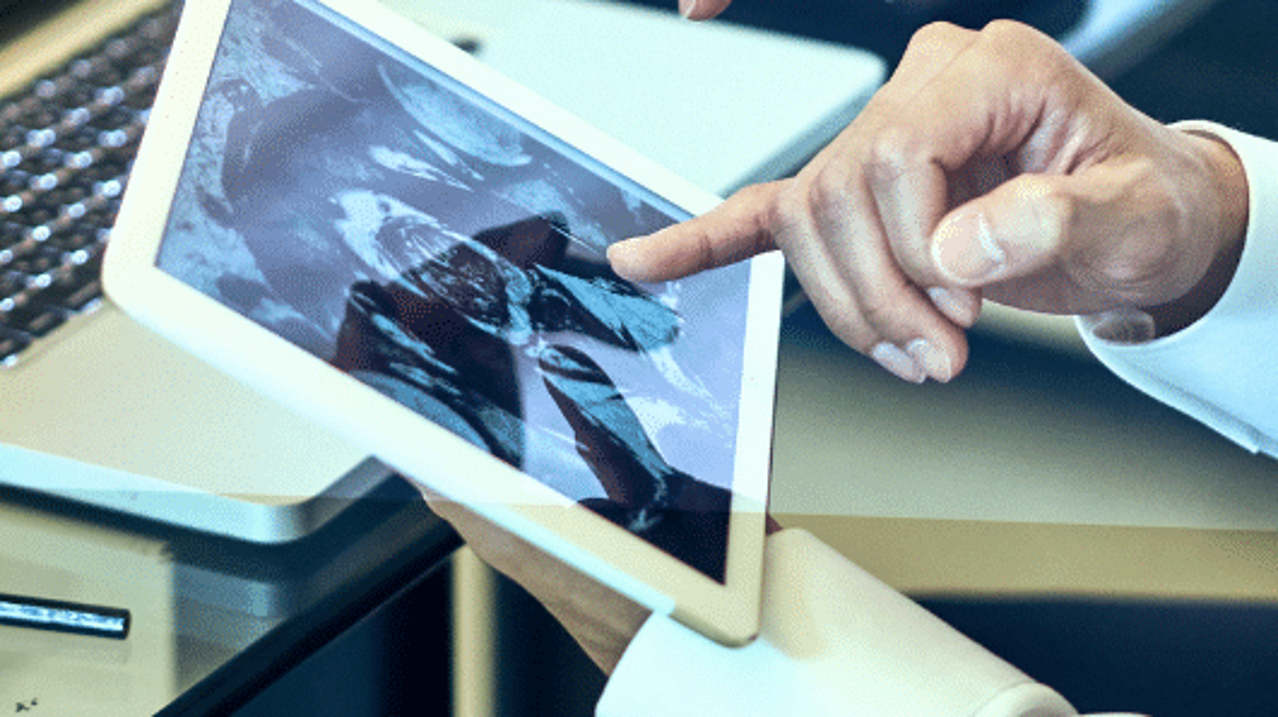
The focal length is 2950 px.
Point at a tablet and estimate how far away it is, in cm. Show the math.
Location: (451, 285)
Edges: (176, 54), (761, 537)
Apparent span = √((761 − 176)² + (537 − 54)²) = 759 px
True span ≈ 19.3 cm
Distance = focal length × true span ÷ apparent span = 2950 × 19.3 ÷ 759 = 75.0 cm
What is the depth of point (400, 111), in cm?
76.7
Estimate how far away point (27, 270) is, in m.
0.94
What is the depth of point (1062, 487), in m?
0.82
